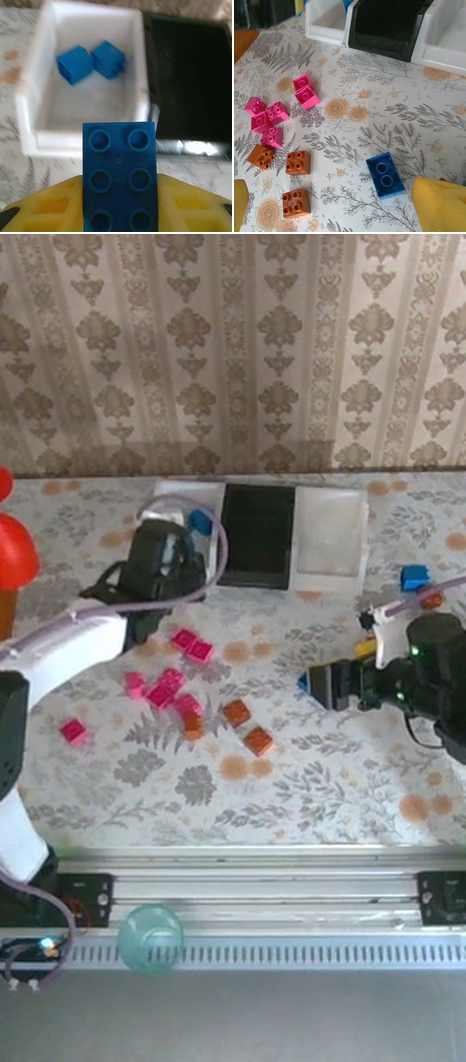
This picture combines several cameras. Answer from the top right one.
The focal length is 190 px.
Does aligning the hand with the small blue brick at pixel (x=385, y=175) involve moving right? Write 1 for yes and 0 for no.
1

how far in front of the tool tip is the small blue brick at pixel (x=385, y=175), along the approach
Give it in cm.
10.2 cm

